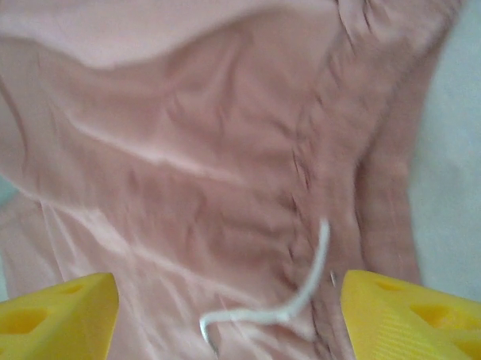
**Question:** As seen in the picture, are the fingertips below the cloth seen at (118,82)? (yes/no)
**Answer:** yes

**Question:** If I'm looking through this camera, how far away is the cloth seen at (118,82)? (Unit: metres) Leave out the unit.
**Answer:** 0.286

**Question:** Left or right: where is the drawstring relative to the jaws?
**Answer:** right

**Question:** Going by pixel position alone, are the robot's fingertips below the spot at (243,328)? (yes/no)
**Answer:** no

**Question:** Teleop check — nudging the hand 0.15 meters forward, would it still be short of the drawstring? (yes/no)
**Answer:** no

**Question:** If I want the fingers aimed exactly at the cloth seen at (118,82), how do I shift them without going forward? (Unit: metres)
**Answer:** 0.099 left; 0.019 up

